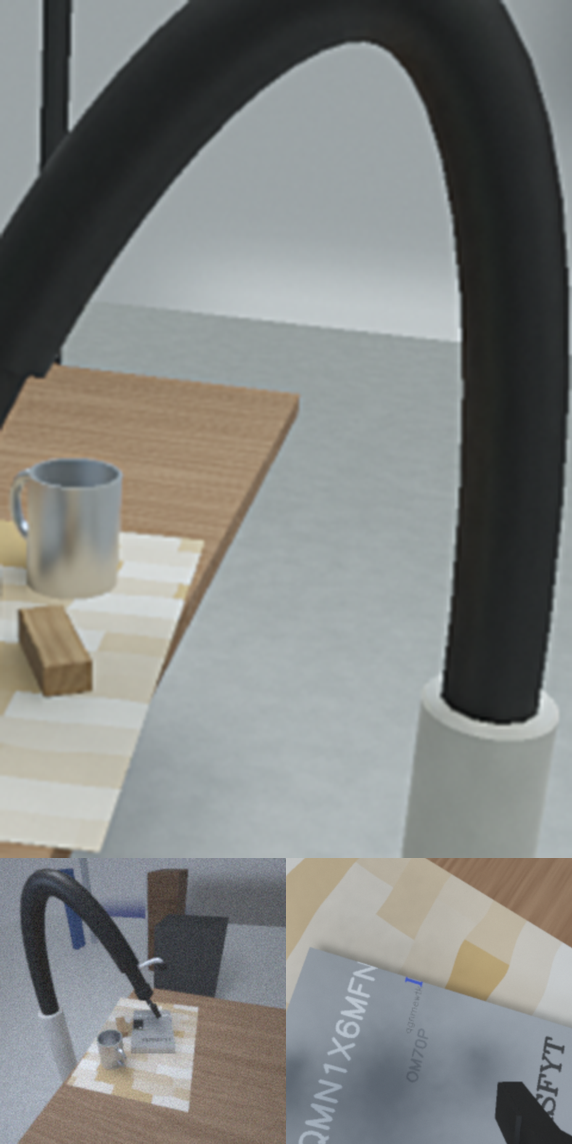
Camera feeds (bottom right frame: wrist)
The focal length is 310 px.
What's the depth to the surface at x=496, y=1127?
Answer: 19.4 centimetres
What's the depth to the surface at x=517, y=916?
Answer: 23.2 centimetres
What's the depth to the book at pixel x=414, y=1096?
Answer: 18.3 centimetres
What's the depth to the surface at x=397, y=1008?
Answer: 18.3 centimetres
